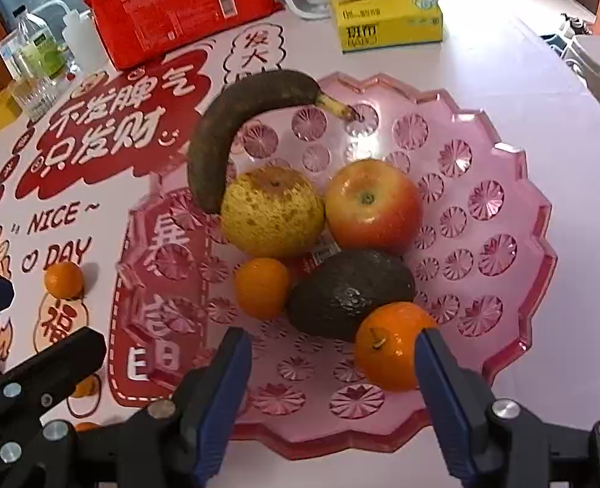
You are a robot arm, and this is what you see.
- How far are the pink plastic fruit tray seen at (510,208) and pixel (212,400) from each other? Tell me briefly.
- Best guess: 211 millimeters.
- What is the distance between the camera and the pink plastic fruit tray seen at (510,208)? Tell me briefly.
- About 213 millimeters from the camera.
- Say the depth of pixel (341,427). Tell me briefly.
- Close to 163 millimeters.
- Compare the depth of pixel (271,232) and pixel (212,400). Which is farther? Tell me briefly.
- Looks like pixel (271,232).
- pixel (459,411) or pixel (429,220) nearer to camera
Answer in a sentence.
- Pretty sure it's pixel (459,411).
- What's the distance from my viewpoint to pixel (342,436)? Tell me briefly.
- Estimated at 155 millimeters.
